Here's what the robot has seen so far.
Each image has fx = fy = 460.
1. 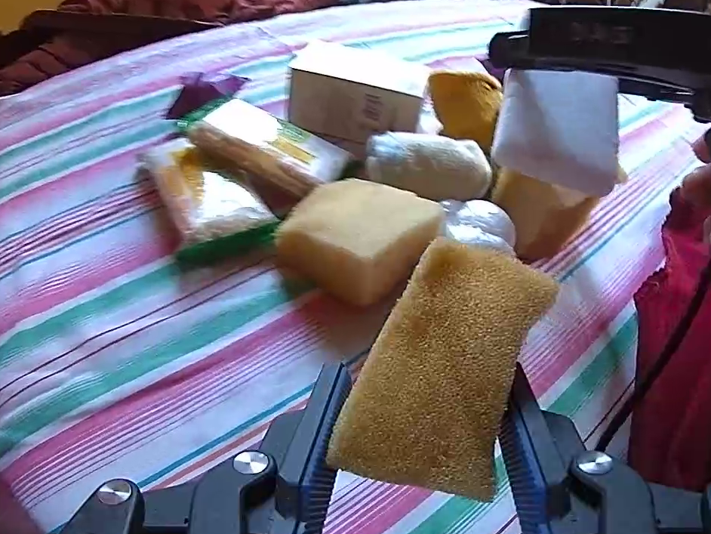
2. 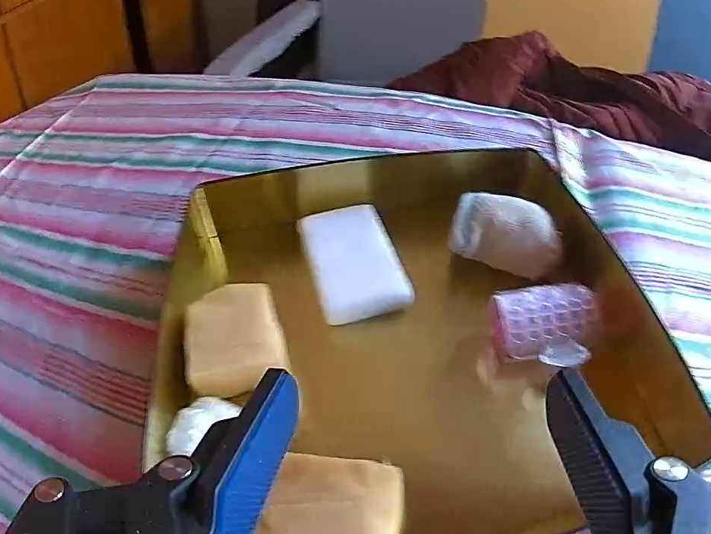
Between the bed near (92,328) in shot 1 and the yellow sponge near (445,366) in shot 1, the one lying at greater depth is the bed.
